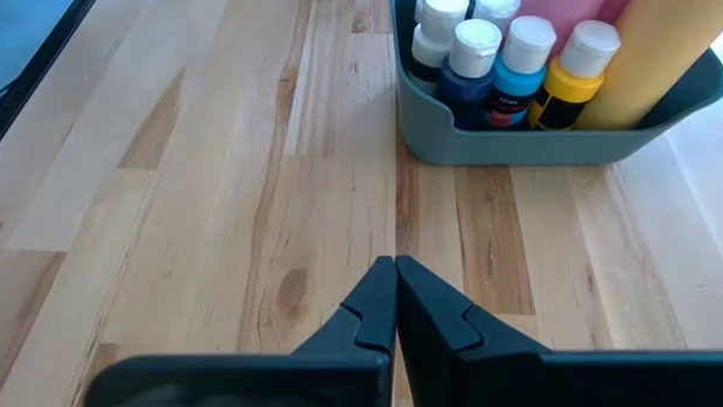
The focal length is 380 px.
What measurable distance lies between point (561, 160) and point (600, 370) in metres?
0.279

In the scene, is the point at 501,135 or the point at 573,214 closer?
the point at 501,135

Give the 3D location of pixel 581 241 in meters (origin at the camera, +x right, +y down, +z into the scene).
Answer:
(0.153, 0.027, 0.263)

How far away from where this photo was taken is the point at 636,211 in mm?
275

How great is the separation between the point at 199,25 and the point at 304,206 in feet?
0.796

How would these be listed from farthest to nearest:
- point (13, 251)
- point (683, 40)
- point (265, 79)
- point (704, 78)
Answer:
point (265, 79), point (13, 251), point (704, 78), point (683, 40)

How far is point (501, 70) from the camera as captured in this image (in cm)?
23.4

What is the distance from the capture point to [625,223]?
27.0 cm

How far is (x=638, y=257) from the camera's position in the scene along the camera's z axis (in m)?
0.257

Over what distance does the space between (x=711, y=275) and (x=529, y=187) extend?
12.7cm

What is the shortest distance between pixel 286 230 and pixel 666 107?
0.262 m

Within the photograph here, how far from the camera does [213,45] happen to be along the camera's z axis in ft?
1.203

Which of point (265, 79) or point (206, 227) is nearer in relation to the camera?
point (206, 227)

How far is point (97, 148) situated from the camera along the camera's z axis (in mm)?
301

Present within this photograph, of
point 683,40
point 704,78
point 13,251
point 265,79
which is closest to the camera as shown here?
point 683,40

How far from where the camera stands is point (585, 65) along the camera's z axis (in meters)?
0.218

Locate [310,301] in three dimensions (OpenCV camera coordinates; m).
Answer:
(-0.032, 0.061, 0.241)

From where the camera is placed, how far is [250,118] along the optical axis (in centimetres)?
31.9

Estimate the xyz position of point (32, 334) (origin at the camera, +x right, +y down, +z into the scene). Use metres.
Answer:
(-0.198, 0.079, 0.229)

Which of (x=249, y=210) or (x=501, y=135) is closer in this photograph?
(x=501, y=135)

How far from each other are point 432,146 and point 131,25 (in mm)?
333

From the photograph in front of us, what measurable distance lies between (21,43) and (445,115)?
411 millimetres

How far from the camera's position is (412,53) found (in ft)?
0.847
